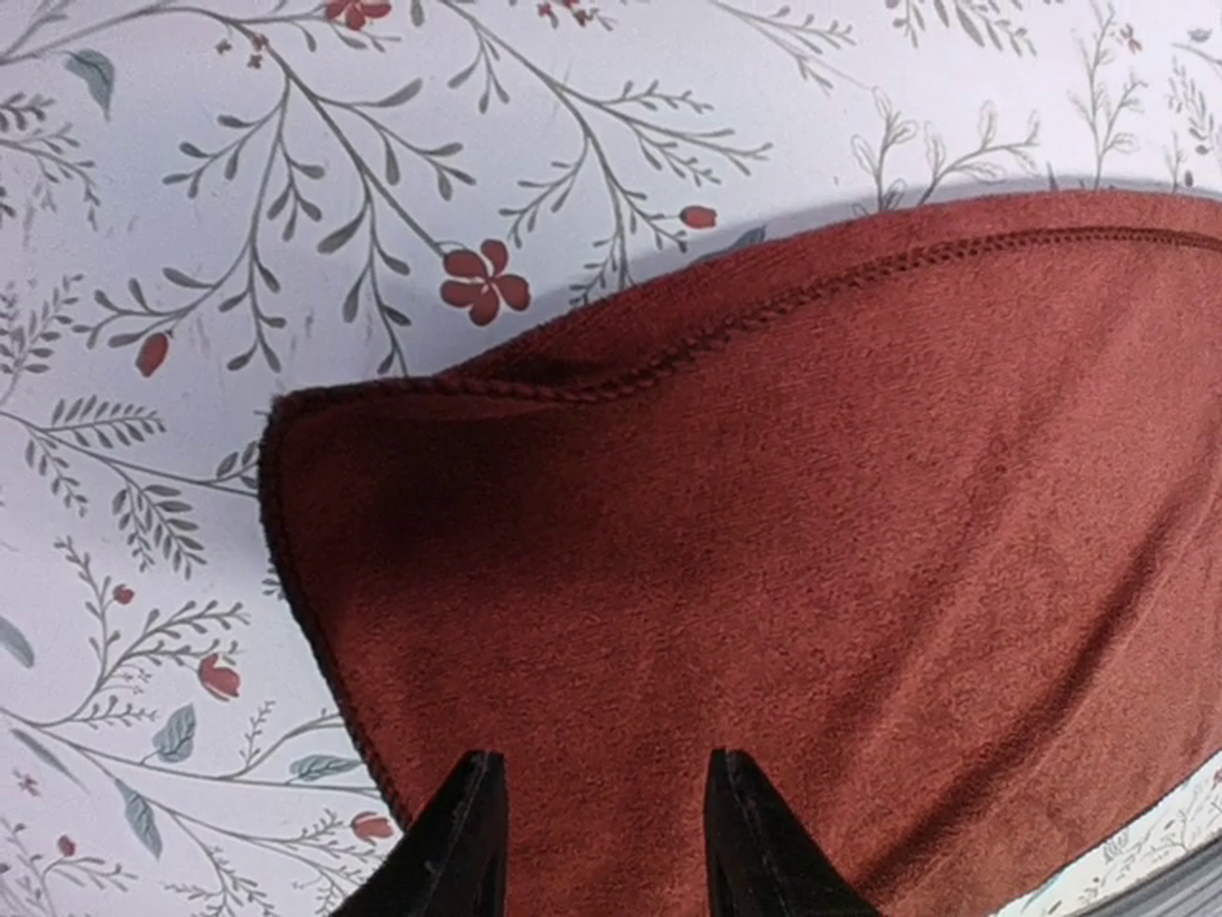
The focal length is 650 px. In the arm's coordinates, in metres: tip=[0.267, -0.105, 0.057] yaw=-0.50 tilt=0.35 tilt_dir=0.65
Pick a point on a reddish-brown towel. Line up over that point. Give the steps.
Reddish-brown towel: pixel (846, 505)
Going straight down, the gripper lands at: (574, 648)
Error right in the picture: about 0.066 m
Error up in the picture: about 0.031 m
Picture right, in the arm's axes = (cos(yaw), sin(yaw)) = (cos(-0.50), sin(-0.50)) = (0.878, -0.479)
Picture up, in the arm's axes = (-sin(yaw), cos(yaw)) = (0.479, 0.878)
Move = error right * picture right + error up * picture up = 0.066 * (0.878, -0.479) + 0.031 * (0.479, 0.878) = (0.073, -0.004) m
New position = tip + move = (0.267, -0.105) + (0.073, -0.004) = (0.340, -0.109) m
Length of the move = sqrt(0.073^2 + (-0.004)^2) = 0.073 m
Lined up to begin with (within 0.02 m)? 0.073 >= 0.02, so no
